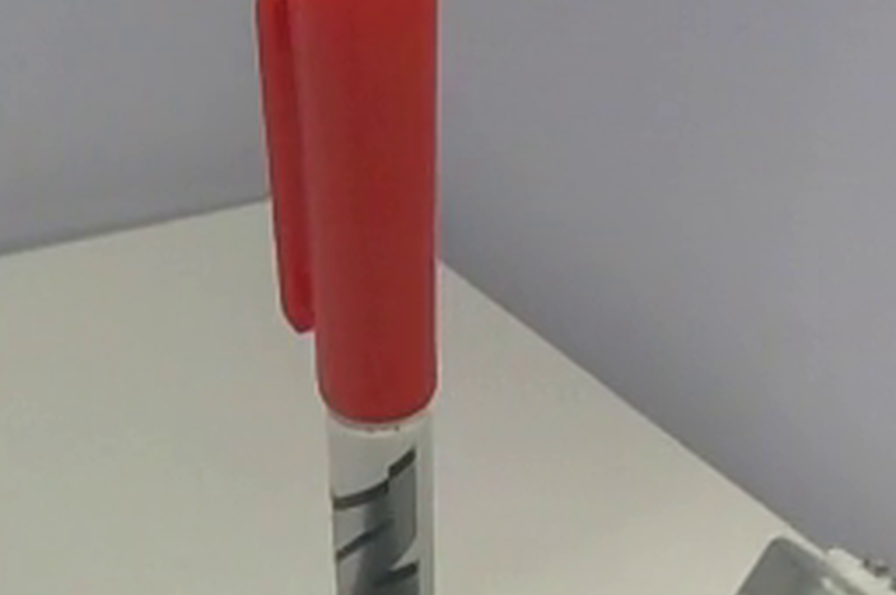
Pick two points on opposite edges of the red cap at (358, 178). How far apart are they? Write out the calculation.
Physical size: about 1.4 cm
Edge pixels: (271, 178), (432, 178)
Size in pixels = 432 - 271 = 161 px
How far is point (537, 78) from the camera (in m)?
0.896
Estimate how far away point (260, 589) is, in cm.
62.4
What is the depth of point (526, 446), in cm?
78.5
